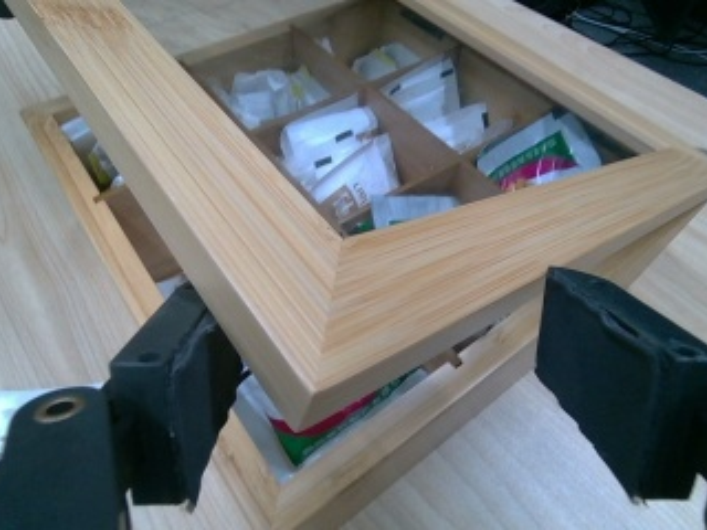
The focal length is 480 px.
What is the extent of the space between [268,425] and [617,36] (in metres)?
2.012

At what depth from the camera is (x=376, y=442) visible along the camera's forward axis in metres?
0.143

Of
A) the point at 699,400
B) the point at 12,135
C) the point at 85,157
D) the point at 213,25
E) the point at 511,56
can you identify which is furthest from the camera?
the point at 213,25

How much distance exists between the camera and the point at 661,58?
64.41 inches

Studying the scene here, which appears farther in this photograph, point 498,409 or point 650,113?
point 650,113

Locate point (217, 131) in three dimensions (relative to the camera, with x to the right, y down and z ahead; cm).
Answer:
(-3.5, -3.4, 12.2)

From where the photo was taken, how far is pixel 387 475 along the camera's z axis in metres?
0.179

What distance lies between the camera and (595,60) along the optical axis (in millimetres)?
410

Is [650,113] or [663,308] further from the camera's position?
[650,113]

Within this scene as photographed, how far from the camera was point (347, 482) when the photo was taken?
0.137 m

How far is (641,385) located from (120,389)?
7.4 cm

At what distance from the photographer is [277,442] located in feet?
0.539

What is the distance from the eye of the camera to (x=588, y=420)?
8.1 cm

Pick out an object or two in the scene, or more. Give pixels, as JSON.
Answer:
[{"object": "lid", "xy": [323, 274]}]

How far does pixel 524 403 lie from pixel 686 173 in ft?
0.397

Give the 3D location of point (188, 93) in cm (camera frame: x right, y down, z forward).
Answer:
(-4.7, -4.9, 13.6)

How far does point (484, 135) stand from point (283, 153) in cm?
11.4

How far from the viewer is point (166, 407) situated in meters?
0.065
